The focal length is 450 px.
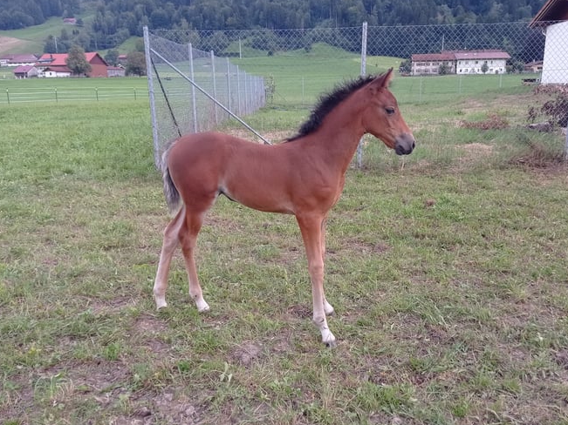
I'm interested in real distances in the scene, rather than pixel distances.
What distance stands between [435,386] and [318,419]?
0.77 m

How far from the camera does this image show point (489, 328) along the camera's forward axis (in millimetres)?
3195

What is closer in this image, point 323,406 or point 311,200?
point 323,406

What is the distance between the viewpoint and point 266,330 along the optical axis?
10.9ft

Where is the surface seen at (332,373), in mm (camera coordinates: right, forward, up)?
(311, 2811, -1023)

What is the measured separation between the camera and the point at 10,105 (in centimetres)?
2458

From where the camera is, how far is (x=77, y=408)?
2553mm

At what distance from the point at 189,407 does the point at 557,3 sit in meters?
24.2

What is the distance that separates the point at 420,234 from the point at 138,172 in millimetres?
4956

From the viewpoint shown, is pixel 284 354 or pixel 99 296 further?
pixel 99 296

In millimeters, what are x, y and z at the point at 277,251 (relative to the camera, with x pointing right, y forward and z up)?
(-62, 4704, -410)

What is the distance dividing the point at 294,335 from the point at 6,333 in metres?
2.08

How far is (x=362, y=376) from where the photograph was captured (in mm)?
2769

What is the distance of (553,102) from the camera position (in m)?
10.0

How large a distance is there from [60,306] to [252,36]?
1007 cm

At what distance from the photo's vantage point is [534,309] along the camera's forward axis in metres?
3.42

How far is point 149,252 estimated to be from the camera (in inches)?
187

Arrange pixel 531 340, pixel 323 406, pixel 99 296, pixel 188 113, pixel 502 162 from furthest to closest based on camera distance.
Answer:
pixel 188 113, pixel 502 162, pixel 99 296, pixel 531 340, pixel 323 406

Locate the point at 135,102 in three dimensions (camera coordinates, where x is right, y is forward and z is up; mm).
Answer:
(-8922, 27301, 6646)

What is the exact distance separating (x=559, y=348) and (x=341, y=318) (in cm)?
151

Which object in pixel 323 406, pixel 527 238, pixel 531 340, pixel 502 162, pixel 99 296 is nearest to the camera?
pixel 323 406

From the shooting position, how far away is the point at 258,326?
3.35 metres

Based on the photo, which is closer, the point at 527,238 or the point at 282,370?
the point at 282,370
